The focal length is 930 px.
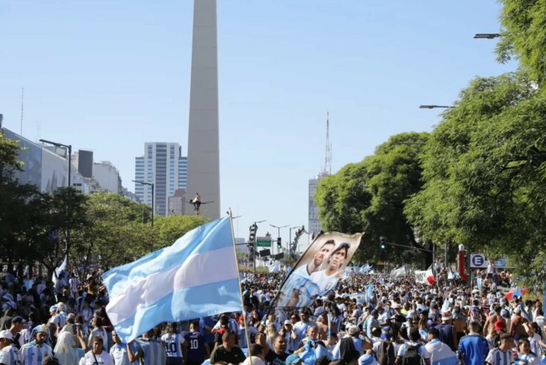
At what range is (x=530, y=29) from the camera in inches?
884

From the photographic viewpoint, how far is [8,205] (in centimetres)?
3842

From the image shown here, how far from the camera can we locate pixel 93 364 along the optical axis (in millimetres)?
11386

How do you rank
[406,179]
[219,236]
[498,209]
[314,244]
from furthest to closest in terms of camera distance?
[406,179] → [498,209] → [314,244] → [219,236]

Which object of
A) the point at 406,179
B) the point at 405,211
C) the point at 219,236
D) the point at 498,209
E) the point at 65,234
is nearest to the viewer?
the point at 219,236

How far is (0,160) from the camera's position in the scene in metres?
34.0

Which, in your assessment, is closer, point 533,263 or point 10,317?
point 10,317

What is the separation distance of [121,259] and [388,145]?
102ft

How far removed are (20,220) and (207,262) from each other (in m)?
33.1

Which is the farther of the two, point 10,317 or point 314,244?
point 314,244

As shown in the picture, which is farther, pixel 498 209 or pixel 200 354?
pixel 498 209

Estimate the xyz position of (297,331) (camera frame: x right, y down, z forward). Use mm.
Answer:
(452, 2721, 17003)

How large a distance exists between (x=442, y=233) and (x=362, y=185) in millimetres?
48756

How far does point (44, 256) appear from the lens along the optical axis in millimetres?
42685

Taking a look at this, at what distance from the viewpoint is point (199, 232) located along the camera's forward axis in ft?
28.0

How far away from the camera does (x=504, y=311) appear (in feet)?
74.6

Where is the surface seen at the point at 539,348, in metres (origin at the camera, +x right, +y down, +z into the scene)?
(4.56, 2.84, 16.08)

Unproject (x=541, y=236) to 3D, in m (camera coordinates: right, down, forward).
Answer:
(7.28, 1.46, 25.51)

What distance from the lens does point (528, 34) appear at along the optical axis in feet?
76.3

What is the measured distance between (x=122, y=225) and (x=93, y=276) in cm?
1244

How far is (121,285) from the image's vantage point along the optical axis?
335 inches

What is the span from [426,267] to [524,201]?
5457cm

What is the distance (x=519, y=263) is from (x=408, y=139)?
167 ft
